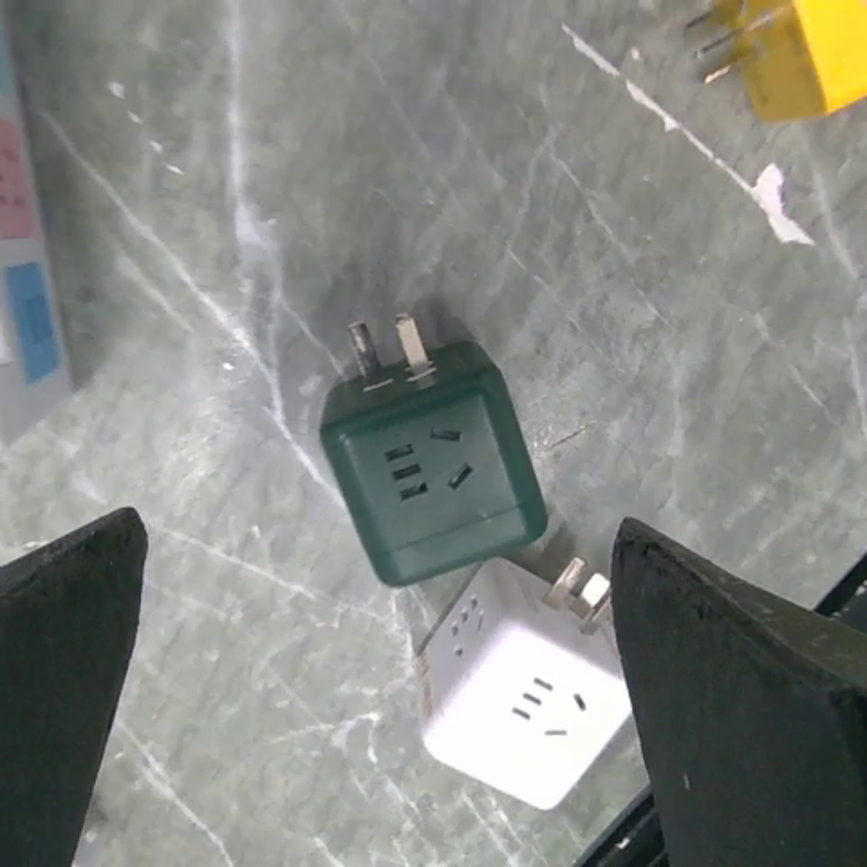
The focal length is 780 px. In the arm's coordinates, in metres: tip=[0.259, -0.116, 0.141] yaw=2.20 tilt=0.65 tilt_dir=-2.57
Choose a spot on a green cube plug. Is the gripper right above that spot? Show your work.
Green cube plug: pixel (425, 447)
Going straight down, the gripper lands at: (377, 433)
Gap right in the image: about 0.014 m
Gap up in the image: about -0.004 m
Image right, in the arm's axes = (cos(yaw), sin(yaw)) = (cos(2.20), sin(2.20)) = (-0.589, 0.808)
Image up, in the arm's axes = (-sin(yaw), cos(yaw)) = (-0.808, -0.589)
Move = gap right * image right + gap up * image up = 0.014 * (-0.589, 0.808) + (-0.004) * (-0.808, -0.589) = (-0.005, 0.014) m
Target = tip + move = (0.259, -0.116) + (-0.005, 0.014) = (0.254, -0.102) m
Length of the move = sqrt((-0.005)^2 + 0.014^2) = 0.015 m
Lined up (within 0.02 m)? 0.015 < 0.02, so yes
